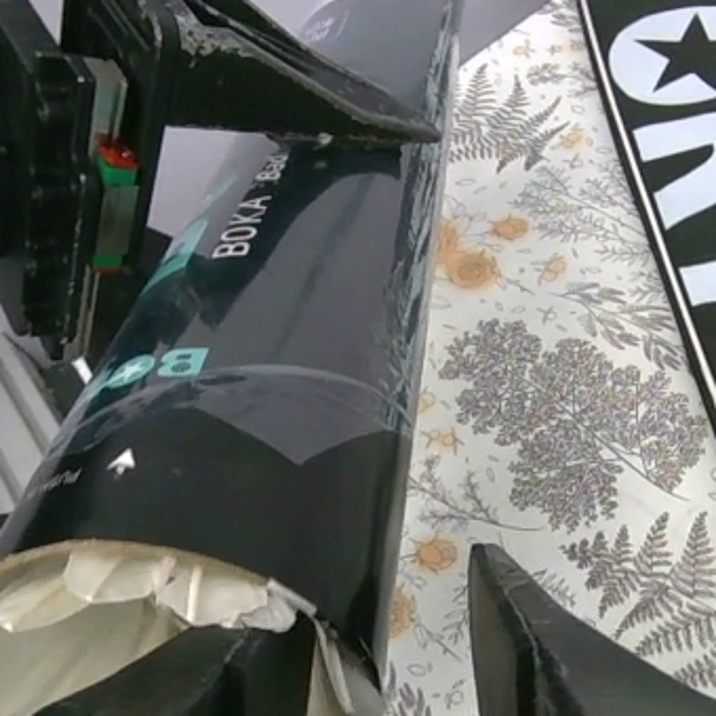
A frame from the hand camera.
(1) Do we move right or left to line up with the black tube at x=253, y=388?
Solution: The answer is left.
